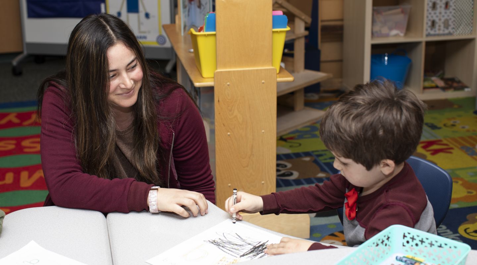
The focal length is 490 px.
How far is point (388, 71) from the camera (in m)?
3.844
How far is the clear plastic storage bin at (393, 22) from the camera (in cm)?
389.5
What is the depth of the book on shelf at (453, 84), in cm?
400.4
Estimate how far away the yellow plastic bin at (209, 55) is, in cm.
186.8
